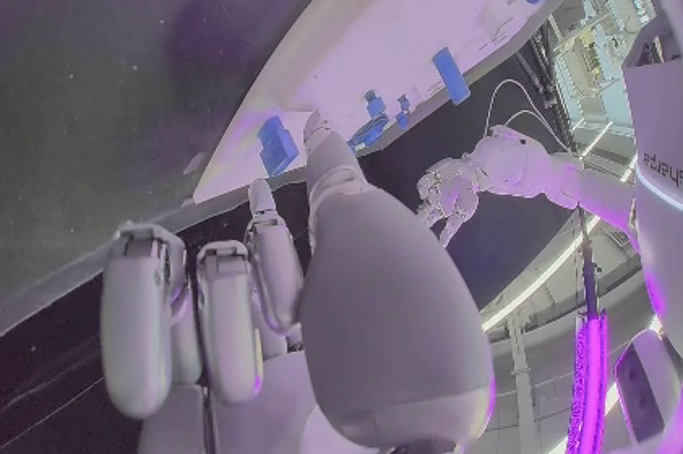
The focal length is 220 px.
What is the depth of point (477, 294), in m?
1.172
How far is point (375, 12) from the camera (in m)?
0.074
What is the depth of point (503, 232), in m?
1.066
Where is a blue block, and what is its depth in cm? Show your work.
Location: (278, 148)
Edge pixels: (264, 124), (286, 168)
Apparent size = sqrt((286 - 264)**2 + (168 - 124)**2) = 49 px
Actual size ~ 2.8 cm
Distance = focal length * actual size / apparent size = 220 * 2.8 / 49 = 12.6 cm
